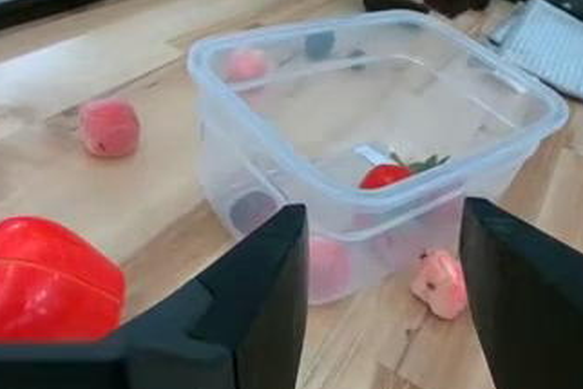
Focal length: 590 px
Question: If a sheet were pulled sideways across the picture so it covered the red pepper near column 35, row 288 before the dark berry near column 319, row 40, which side would it come from, left or right?
Answer: left

Question: Using a depth slice that isolates whichever of the dark berry near column 319, row 40 and the red pepper near column 35, row 288 is nearer, would the slice exclude the red pepper near column 35, row 288?
Answer: no

Question: In a 1x2 grid whose cells are indexed by decreasing x, which cell contains the red pepper near column 35, row 288, column 1 or column 0?
Answer: column 1

